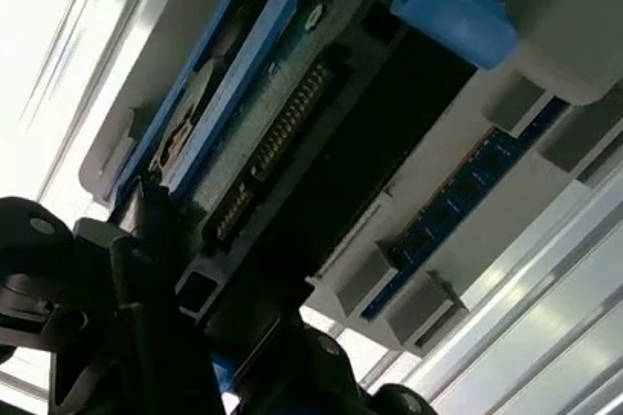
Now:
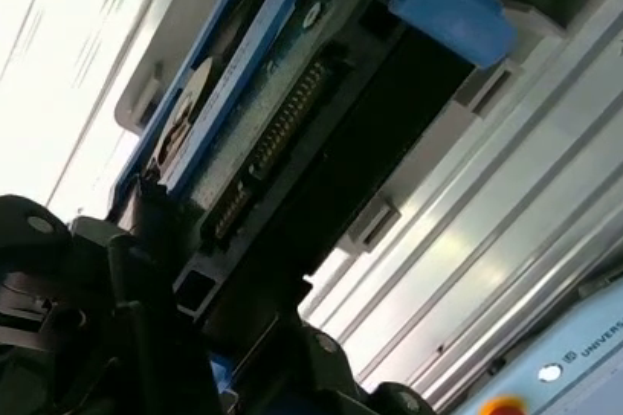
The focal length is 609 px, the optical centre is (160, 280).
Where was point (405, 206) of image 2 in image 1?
[468, 295]
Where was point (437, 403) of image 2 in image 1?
out of view
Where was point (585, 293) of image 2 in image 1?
out of view
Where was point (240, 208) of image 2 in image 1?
moved
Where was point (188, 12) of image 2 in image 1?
[179, 39]
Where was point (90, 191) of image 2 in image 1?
hidden
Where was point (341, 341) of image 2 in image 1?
out of view
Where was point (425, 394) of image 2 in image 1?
out of view
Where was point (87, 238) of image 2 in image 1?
on the gripper
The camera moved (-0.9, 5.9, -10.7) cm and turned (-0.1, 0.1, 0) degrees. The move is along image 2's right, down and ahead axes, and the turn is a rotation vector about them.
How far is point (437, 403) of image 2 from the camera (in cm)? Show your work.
Match in image 1: out of view, so can't triangulate
Depth ≈ 53.2 cm
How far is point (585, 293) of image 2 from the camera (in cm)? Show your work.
Match in image 1: out of view, so can't triangulate
Depth ≈ 44.6 cm
